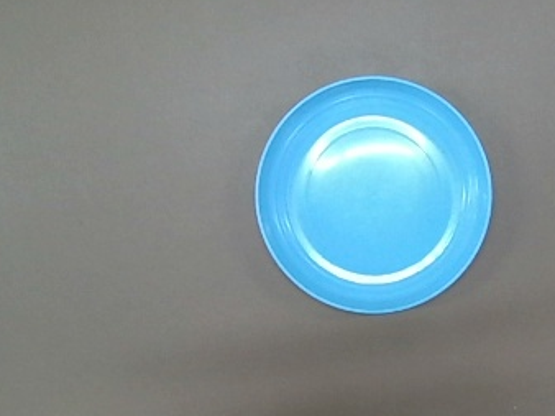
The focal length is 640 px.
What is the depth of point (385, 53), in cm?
54.3
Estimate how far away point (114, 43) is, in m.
0.544
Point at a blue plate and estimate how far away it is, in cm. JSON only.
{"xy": [373, 194], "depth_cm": 54.9}
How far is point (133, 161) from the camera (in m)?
0.554
